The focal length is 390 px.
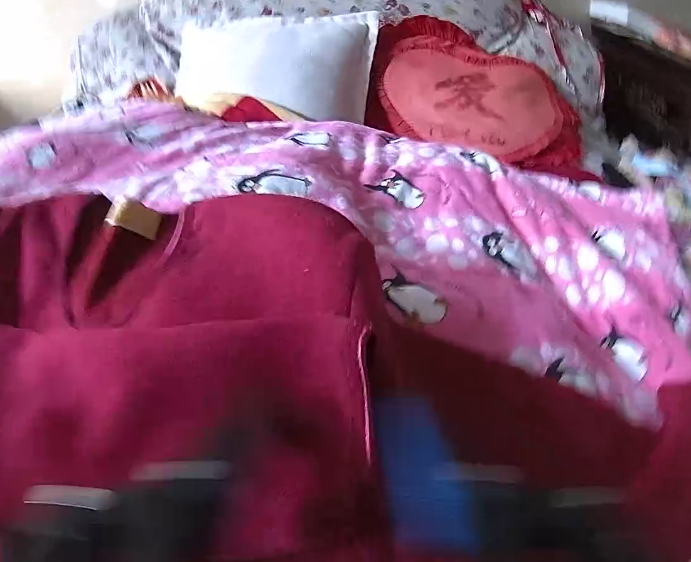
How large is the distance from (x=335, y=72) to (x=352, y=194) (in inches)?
17.78

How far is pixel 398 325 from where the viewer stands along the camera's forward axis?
0.199m

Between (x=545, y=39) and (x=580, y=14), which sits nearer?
(x=545, y=39)

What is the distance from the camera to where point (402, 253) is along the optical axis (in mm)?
270

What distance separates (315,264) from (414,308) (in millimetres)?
75

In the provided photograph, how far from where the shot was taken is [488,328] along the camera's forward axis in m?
0.207

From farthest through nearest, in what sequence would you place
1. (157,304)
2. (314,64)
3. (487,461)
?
1. (314,64)
2. (157,304)
3. (487,461)

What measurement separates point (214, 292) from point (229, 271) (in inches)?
0.50

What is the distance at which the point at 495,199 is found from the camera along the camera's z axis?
333mm

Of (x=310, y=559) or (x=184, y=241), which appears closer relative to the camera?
(x=310, y=559)

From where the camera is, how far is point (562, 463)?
0.148 metres

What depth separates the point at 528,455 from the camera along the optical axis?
0.491 feet

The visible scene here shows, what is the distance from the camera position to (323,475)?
11.7 cm

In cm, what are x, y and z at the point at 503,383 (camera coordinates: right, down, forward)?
(8.1, 5.1, 17.9)

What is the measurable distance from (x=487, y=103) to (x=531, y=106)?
0.287 ft

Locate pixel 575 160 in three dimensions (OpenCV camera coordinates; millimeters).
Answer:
(426, -226, 598)

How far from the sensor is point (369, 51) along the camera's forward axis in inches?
25.64

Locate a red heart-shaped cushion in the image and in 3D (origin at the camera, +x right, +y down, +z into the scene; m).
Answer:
(479, 97), at (0.244, -0.332, 0.610)
